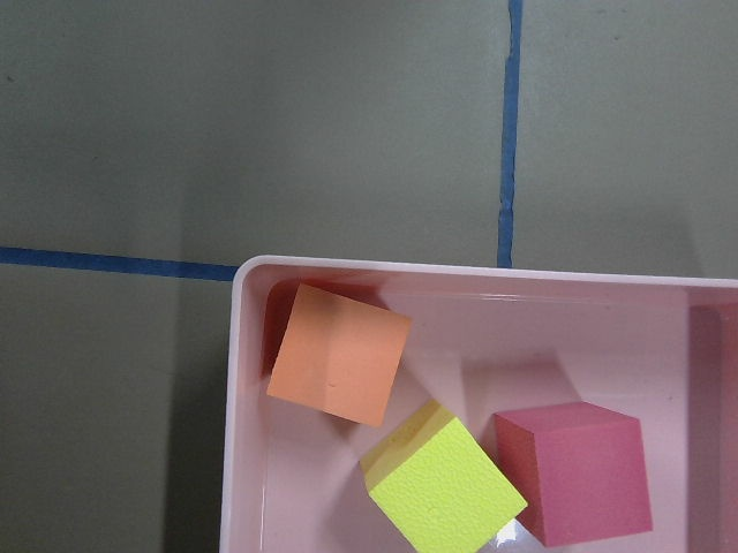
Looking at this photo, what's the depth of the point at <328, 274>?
10.8 inches.
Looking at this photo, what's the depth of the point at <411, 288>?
12.9 inches.
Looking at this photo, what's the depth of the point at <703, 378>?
14.3 inches.
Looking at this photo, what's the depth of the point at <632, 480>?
11.6 inches.
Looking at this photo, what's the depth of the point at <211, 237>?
13.4 inches.
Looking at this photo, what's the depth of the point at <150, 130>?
13.4 inches.
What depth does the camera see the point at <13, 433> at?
12.7 inches.
